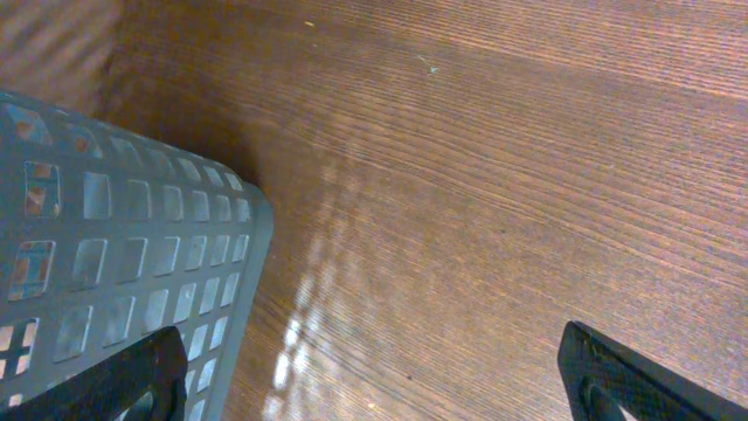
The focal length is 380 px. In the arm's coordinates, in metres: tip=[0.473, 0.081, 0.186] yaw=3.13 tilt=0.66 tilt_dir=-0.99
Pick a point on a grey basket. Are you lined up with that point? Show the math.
Grey basket: at (106, 269)
Going straight down, the gripper lands at: (480, 279)
Offset right in the image ~ -0.160 m
Offset up in the image ~ 0.011 m
Image right, in the arm's axes = (cos(yaw), sin(yaw)) = (cos(3.13), sin(3.13)) = (-1.000, 0.012)
Image up, in the arm's axes = (-sin(yaw), cos(yaw)) = (-0.012, -1.000)
Move = offset right * image right + offset up * image up = -0.160 * (-1.000, 0.012) + 0.011 * (-0.012, -1.000) = (0.160, -0.013) m
New position = tip + move = (0.473, 0.081) + (0.160, -0.013) = (0.633, 0.068) m
Length of the move = sqrt(0.160**2 + (-0.013)**2) = 0.161 m
Lined up (within 0.02 m)? 0.161 >= 0.02, so no
